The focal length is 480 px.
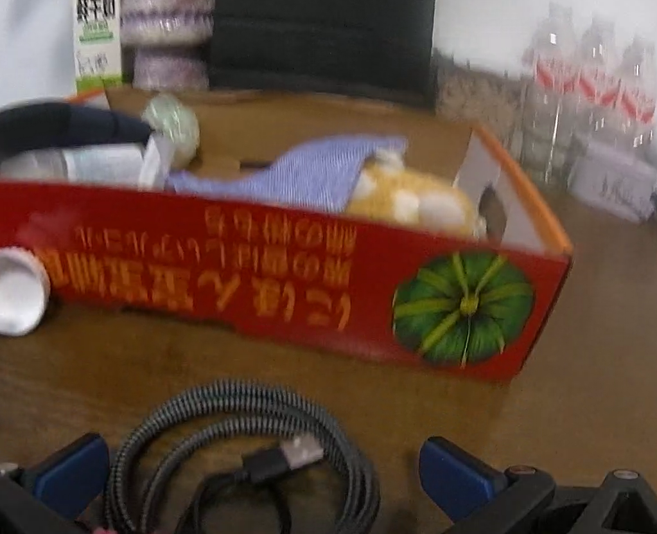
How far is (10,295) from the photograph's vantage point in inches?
7.51

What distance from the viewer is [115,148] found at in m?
0.266

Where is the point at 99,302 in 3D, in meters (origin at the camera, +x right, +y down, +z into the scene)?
(-0.109, 0.016, 0.210)

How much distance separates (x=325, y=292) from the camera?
0.630ft

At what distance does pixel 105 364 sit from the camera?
0.609ft

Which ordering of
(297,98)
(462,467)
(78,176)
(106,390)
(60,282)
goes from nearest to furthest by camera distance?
(462,467) < (106,390) < (60,282) < (78,176) < (297,98)

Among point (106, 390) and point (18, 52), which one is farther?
point (18, 52)

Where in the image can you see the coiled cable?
(246, 480)

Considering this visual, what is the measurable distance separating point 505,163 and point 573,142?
10.84 inches

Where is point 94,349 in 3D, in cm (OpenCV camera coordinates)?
(-10.4, 3.6, 19.3)

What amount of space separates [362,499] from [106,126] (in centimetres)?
24.9

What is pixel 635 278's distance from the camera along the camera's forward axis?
338 mm

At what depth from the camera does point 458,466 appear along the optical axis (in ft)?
0.358

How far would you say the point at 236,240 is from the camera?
183 millimetres

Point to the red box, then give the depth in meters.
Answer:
(239, 274), 0.192 meters

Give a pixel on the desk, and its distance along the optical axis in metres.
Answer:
(554, 428), 0.188 metres

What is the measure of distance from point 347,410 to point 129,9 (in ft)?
1.821

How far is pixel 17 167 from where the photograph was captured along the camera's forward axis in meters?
0.235

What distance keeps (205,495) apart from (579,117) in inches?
21.66

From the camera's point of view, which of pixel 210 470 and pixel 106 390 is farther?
pixel 106 390
